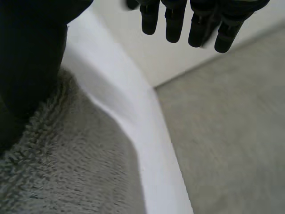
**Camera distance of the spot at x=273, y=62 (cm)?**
72.5 cm

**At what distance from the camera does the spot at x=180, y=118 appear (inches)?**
32.3 in

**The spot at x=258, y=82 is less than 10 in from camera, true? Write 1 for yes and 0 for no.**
0

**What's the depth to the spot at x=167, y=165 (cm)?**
57.6 cm

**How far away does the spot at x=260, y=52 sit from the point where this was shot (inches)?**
30.4 in

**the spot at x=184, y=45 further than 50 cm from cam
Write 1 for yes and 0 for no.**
1

